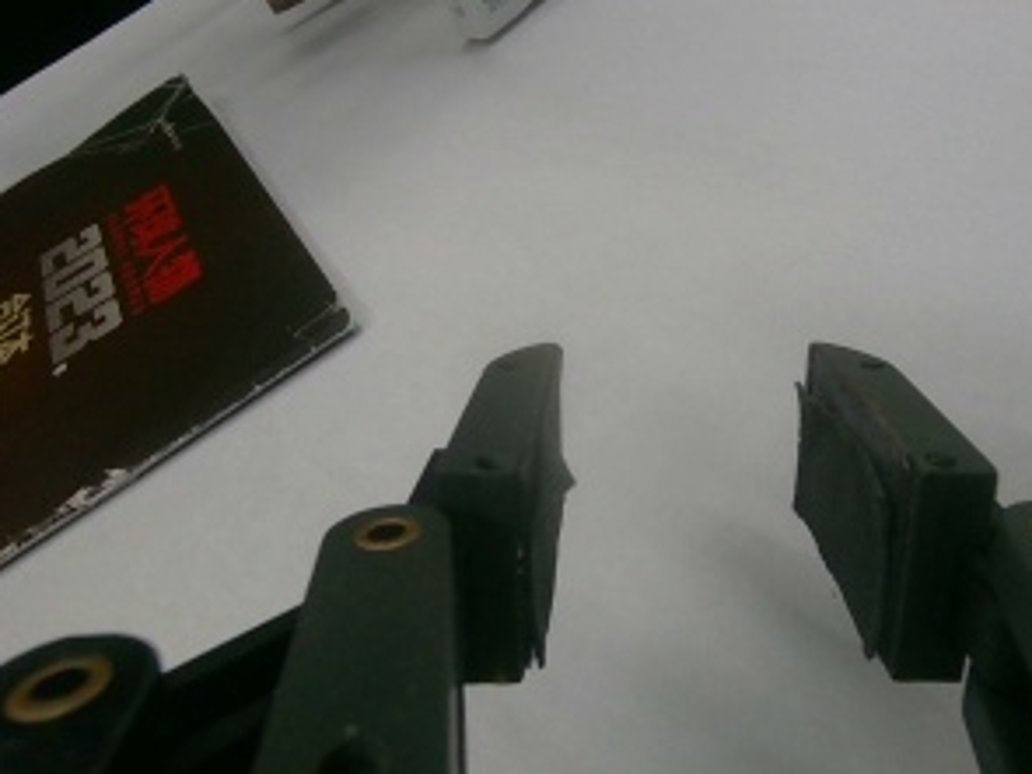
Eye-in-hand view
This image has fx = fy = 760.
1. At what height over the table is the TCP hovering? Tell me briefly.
I'd estimate 3.7 cm.
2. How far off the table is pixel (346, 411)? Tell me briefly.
Its height is 0.0 cm.
